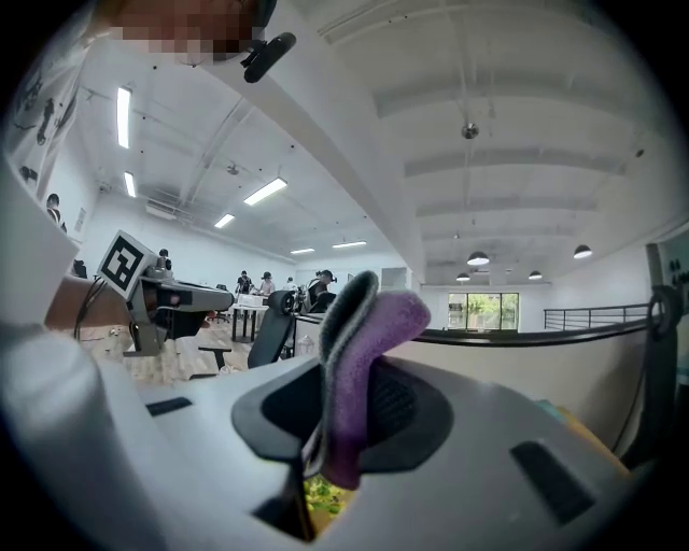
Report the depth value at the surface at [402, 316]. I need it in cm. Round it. The depth is 8 cm.
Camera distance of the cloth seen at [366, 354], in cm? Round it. About 8 cm from the camera.
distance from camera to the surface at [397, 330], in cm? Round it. The surface at [397, 330] sits about 8 cm away.
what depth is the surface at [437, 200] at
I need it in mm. I'd say 3316 mm.
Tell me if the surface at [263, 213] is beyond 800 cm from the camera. no
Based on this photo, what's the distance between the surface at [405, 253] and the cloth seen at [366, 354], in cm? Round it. They're about 350 cm apart.
